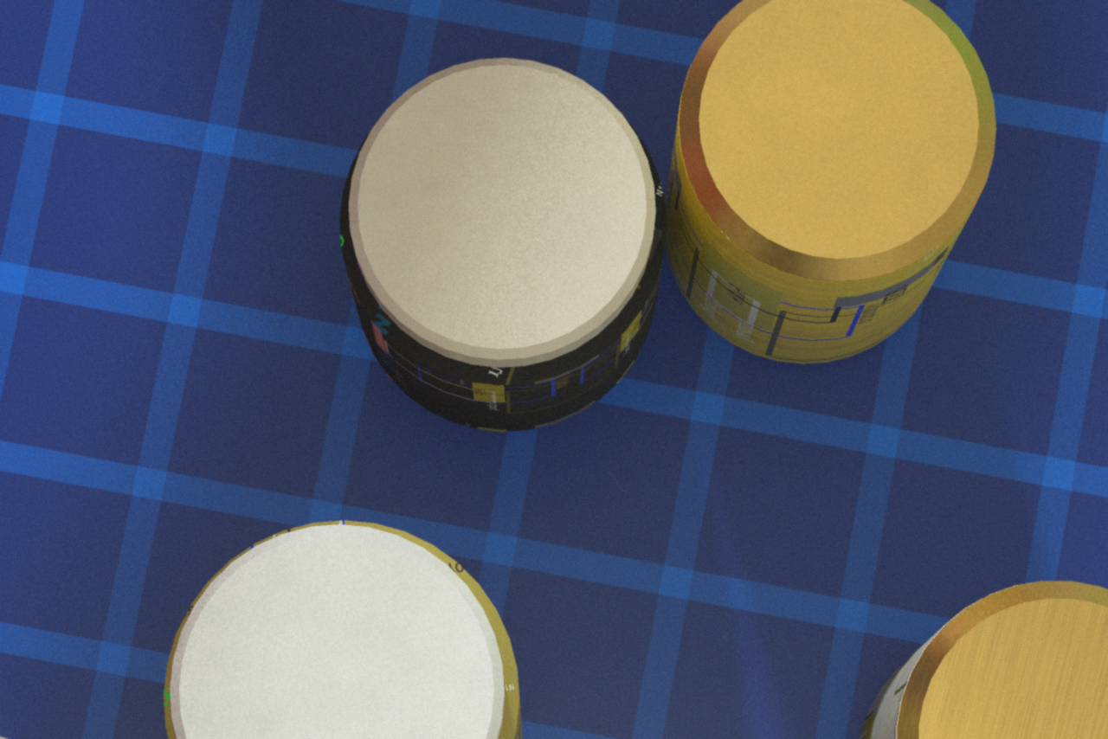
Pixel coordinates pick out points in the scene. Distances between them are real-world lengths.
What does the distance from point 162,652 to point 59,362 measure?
0.073 meters

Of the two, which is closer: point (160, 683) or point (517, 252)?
point (517, 252)

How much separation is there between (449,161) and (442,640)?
118mm

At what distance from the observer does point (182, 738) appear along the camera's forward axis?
817mm

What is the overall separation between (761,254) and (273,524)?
0.166m

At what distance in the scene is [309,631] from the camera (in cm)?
82.0

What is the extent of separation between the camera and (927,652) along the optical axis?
0.851 meters

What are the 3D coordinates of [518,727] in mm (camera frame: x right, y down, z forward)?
(-7, 75, 872)

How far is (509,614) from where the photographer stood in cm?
97.2

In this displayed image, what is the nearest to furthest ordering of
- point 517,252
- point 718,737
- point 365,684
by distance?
point 365,684, point 517,252, point 718,737

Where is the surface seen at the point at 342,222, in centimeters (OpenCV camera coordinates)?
(-4.6, -3.2, 90.3)

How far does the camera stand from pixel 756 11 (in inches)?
34.17

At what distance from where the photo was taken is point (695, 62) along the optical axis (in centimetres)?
87.0

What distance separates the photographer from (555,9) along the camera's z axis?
0.993 metres

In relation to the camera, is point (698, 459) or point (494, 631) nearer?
point (494, 631)

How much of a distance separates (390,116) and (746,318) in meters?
0.101

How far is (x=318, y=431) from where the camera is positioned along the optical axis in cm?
97.8
